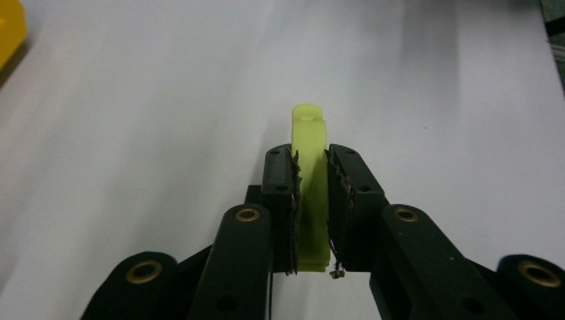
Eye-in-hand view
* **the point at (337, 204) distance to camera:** 81 mm.
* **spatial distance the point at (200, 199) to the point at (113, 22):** 145 mm.
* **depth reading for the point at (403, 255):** 58 mm.
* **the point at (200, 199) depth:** 148 mm.
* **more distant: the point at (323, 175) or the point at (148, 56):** The point at (148, 56).
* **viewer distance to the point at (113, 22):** 197 mm.
